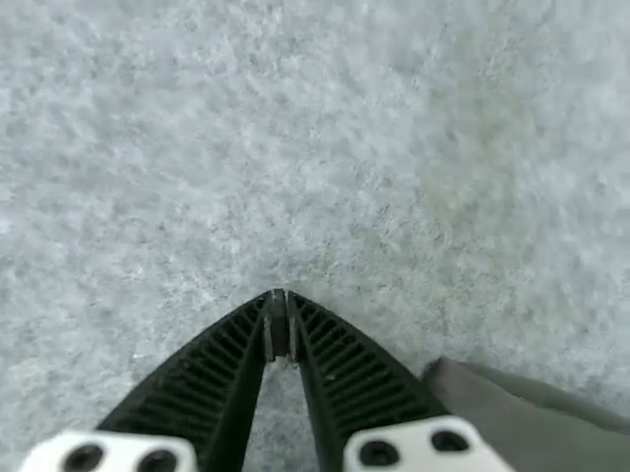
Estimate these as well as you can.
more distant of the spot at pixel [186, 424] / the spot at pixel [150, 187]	The spot at pixel [150, 187]
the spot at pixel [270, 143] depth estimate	13 centimetres
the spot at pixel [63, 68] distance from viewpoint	11 centimetres
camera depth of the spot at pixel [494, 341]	15 centimetres
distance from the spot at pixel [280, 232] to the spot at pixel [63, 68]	7 centimetres
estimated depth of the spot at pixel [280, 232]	13 centimetres
